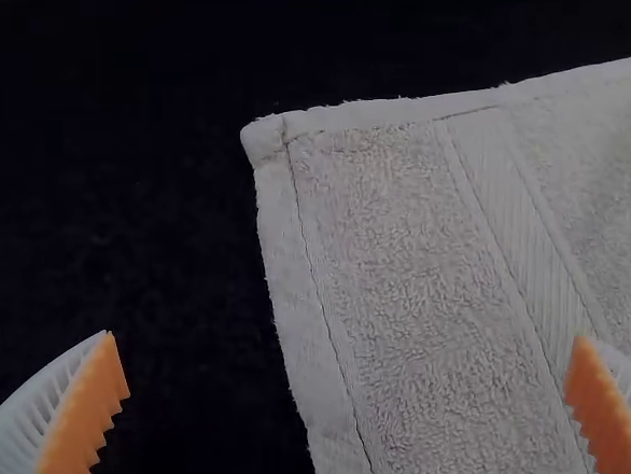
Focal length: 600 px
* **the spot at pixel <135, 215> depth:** 0.164 metres.
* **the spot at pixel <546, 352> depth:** 0.150 metres.
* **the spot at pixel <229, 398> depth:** 0.143 metres.
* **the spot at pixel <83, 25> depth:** 0.199 metres.
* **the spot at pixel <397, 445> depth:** 0.139 metres.
